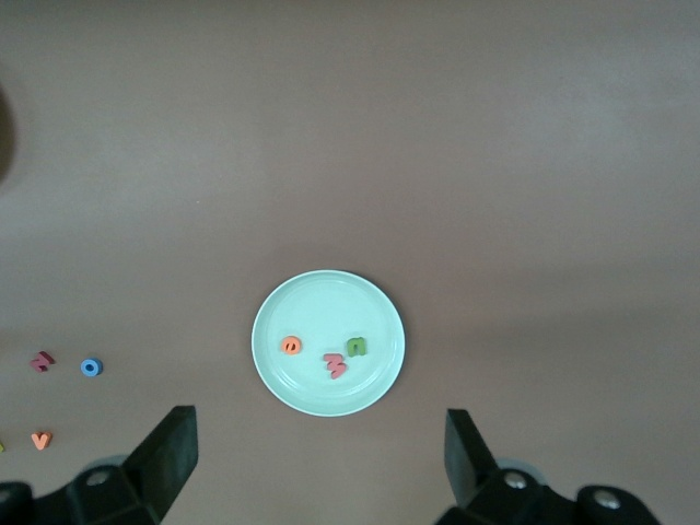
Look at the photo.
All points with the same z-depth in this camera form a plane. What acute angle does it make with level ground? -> Around 9°
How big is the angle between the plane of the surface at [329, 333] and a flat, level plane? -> Around 0°
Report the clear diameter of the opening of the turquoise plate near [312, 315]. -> Around 188 millimeters
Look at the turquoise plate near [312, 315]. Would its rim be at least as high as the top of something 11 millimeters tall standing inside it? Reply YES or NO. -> YES
